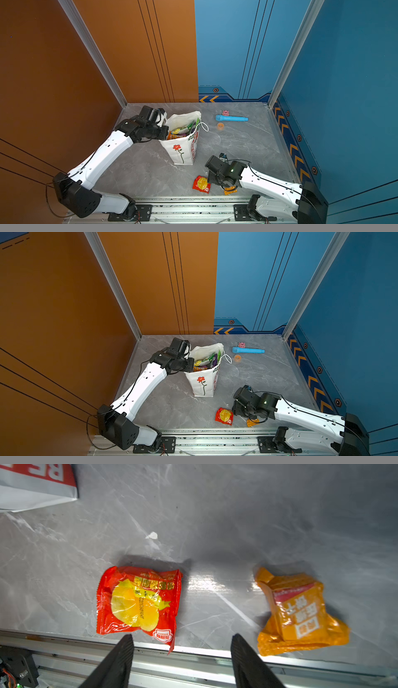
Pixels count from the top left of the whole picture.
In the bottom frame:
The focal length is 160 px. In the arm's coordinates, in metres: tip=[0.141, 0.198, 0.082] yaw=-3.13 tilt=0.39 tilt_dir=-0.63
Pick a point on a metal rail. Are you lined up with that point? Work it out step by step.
Metal rail: at (204, 669)
Spot straight below the gripper: (200, 591)
Error right in the image ≈ 0.008 m
Error up in the image ≈ -0.091 m
Image right, in the arm's axes = (cos(yaw), sin(yaw)) = (cos(-3.13), sin(-3.13)) = (-1.000, -0.012)
Image up, in the arm's axes = (-sin(yaw), cos(yaw)) = (0.012, -1.000)
Move = error right × image right + error up × image up = 0.008 × (-1.000, -0.012) + (-0.091) × (0.012, -1.000) = (-0.009, 0.091) m
Goal = tip + move = (0.141, 0.198) + (-0.009, 0.091) = (0.132, 0.289) m
Length of the move = √((-0.009)² + 0.091²) = 0.091 m
Lined up (within 0.02 m)? 0.091 ≥ 0.02, so no
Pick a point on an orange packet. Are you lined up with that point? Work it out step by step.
Orange packet: at (297, 613)
Spot straight below the gripper: (200, 591)
Error right in the image ≈ 0.076 m
Error up in the image ≈ 0.006 m, after correcting for the viewing angle (in raw pixels, the point is below the landing spot)
Image right, in the arm's axes = (cos(yaw), sin(yaw)) = (cos(-3.13), sin(-3.13)) = (-1.000, -0.012)
Image up, in the arm's axes = (-sin(yaw), cos(yaw)) = (0.012, -1.000)
Move = error right × image right + error up × image up = 0.076 × (-1.000, -0.012) + 0.006 × (0.012, -1.000) = (-0.076, -0.007) m
Goal = tip + move = (0.141, 0.198) + (-0.076, -0.007) = (0.065, 0.191) m
Length of the move = √((-0.076)² + (-0.007)²) = 0.076 m
Lined up (within 0.02 m)? 0.076 ≥ 0.02, so no
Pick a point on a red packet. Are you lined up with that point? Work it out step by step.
Red packet: at (138, 602)
Spot straight below the gripper: (200, 591)
Error right in the image ≈ -0.057 m
Error up in the image ≈ -0.007 m
Image right, in the arm's axes = (cos(yaw), sin(yaw)) = (cos(-3.13), sin(-3.13)) = (-1.000, -0.012)
Image up, in the arm's axes = (-sin(yaw), cos(yaw)) = (0.012, -1.000)
Move = error right × image right + error up × image up = -0.057 × (-1.000, -0.012) + (-0.007) × (0.012, -1.000) = (0.057, 0.008) m
Goal = tip + move = (0.141, 0.198) + (0.057, 0.008) = (0.198, 0.206) m
Length of the move = √(0.057² + 0.008²) = 0.058 m
Lined up (within 0.02 m)? 0.058 ≥ 0.02, so no
